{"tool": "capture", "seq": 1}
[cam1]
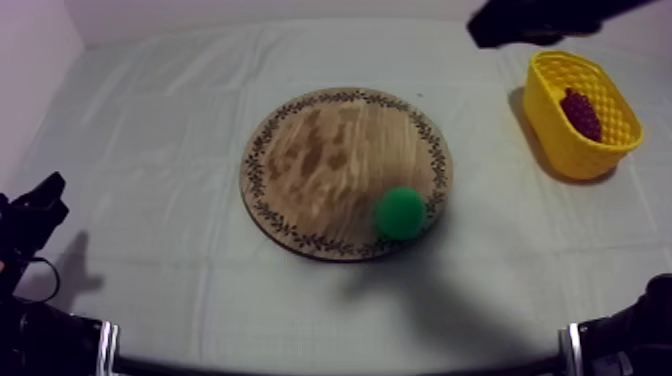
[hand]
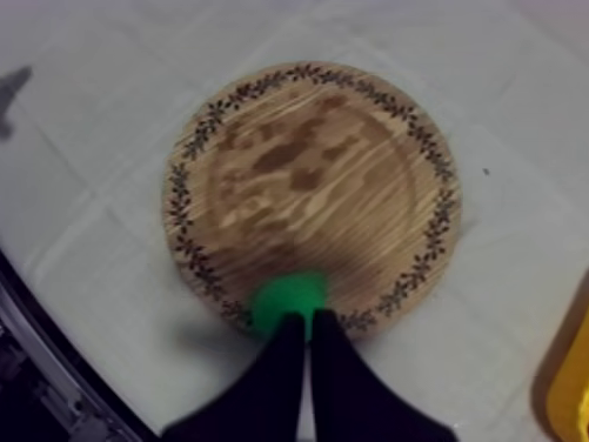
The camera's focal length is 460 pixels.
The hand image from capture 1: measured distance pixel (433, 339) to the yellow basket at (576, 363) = 15.0 centimetres.
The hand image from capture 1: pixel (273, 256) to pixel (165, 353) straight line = 14.6 centimetres.
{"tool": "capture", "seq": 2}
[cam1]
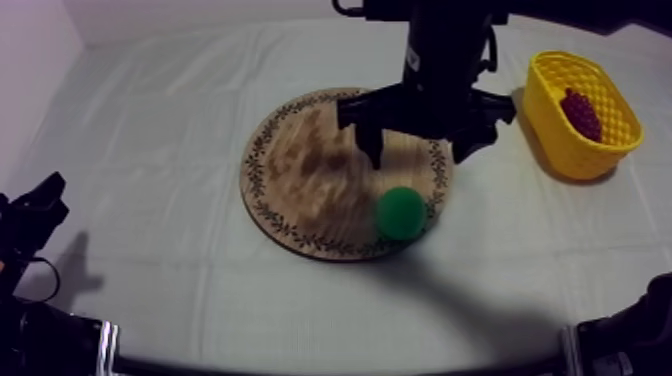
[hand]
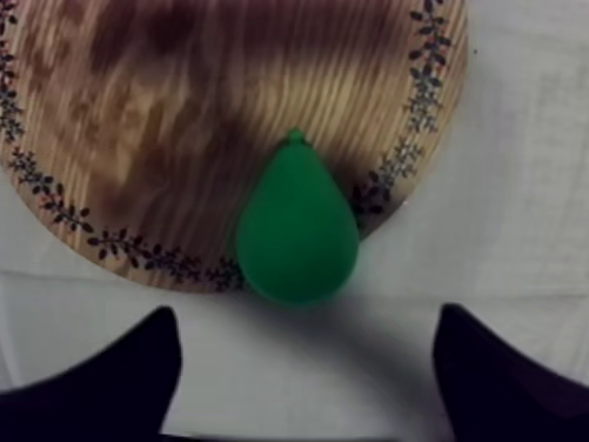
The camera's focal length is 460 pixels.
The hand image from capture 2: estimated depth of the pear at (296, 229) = 20.3 centimetres.
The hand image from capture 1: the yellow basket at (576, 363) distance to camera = 36.6 centimetres.
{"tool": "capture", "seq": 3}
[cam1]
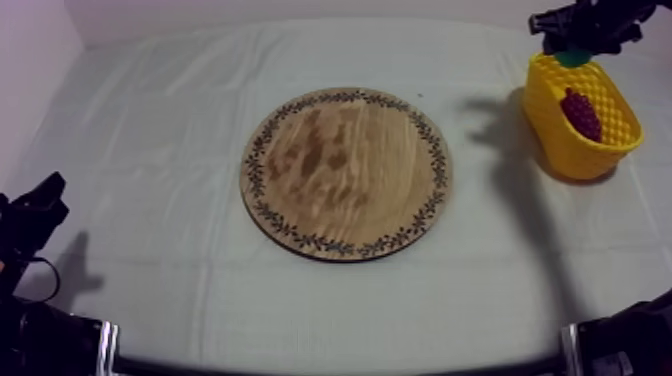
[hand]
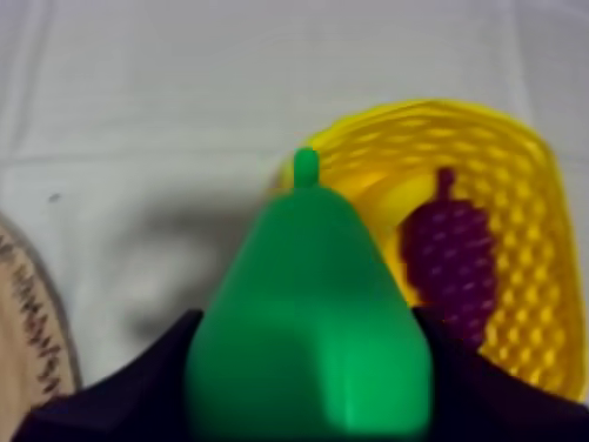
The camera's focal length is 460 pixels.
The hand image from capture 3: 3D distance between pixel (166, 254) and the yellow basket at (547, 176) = 26.6 centimetres.
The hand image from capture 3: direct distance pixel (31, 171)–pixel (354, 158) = 24.9 centimetres.
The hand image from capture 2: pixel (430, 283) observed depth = 28.2 centimetres.
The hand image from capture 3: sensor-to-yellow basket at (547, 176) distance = 26.2 centimetres.
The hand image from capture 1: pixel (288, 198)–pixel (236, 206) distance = 5.3 centimetres.
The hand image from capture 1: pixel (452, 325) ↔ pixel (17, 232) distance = 49.1 centimetres.
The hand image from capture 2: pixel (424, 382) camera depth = 30.4 centimetres.
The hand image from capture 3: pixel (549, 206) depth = 26.4 centimetres.
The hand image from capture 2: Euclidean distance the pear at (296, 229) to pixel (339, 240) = 2.0 centimetres.
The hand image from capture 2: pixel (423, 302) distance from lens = 28.5 centimetres.
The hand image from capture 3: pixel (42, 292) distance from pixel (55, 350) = 4.3 centimetres.
